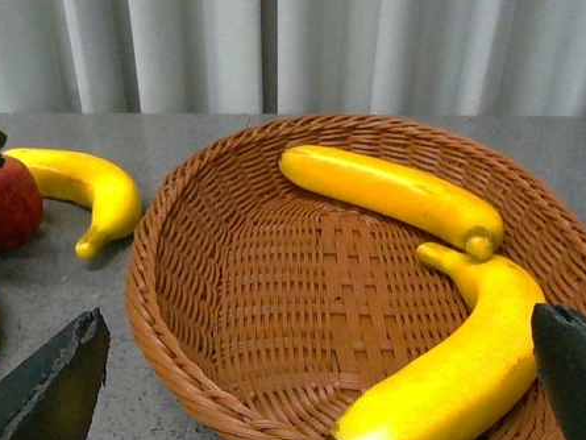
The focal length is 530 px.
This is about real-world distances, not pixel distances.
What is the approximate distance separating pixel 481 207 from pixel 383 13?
0.341 meters

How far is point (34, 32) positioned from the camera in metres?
0.616

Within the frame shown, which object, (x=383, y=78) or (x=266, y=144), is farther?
(x=383, y=78)

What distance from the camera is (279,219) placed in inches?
16.16

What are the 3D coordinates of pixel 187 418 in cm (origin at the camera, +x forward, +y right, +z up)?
(26.7, -5.4, -10.2)

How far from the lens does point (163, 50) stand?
0.617 metres

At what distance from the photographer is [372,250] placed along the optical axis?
37.8 cm

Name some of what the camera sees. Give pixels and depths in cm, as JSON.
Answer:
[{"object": "banana basket", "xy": [149, 293], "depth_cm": 25.3}]

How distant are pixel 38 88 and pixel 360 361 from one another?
569 millimetres

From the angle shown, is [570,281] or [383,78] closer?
[570,281]

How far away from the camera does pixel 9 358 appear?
296 millimetres

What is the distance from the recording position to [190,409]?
0.196m

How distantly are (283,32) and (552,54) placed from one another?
1.098 ft

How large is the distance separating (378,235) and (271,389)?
16.3 centimetres

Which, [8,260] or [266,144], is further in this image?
[266,144]

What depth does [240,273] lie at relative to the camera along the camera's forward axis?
0.352m

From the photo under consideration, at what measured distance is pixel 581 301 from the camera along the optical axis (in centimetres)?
28.6

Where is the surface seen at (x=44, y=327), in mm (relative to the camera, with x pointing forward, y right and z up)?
(320, -156, -67)
